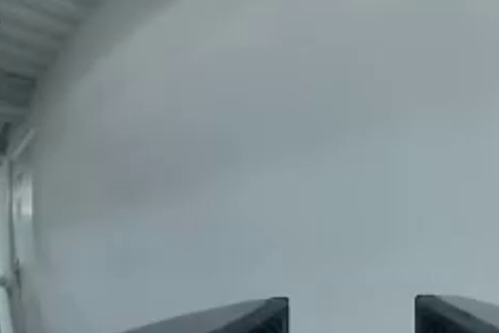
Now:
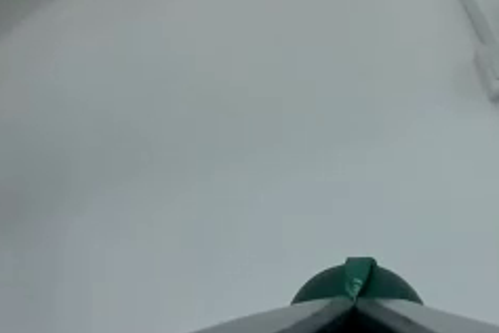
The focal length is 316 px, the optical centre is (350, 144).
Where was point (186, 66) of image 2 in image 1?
[325, 42]
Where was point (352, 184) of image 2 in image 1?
[491, 138]
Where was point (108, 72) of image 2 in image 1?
[249, 53]
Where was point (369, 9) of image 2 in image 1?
out of view
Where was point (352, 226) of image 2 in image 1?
[492, 175]
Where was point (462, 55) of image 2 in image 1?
out of view
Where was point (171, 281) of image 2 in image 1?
[330, 227]
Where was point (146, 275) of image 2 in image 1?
[306, 223]
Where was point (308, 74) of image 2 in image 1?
[443, 42]
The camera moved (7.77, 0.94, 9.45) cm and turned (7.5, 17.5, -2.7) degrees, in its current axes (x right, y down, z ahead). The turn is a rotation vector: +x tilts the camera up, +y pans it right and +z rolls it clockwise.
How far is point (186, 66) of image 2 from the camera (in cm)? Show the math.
In image 1: (325, 42)
Lens distortion: too large to triangulate
Estimated depth ≈ 63.9 cm
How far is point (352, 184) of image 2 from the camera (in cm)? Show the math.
In image 1: (491, 138)
Lens distortion: too large to triangulate
Estimated depth ≈ 52.3 cm
